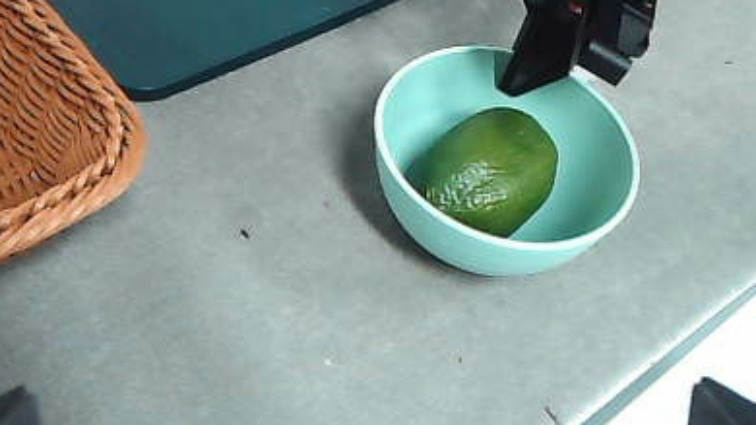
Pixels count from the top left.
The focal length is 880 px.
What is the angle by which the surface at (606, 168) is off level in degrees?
69°
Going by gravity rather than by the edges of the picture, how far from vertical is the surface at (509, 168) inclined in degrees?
83°
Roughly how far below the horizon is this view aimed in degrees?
55°
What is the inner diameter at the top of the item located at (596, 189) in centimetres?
11.0 cm
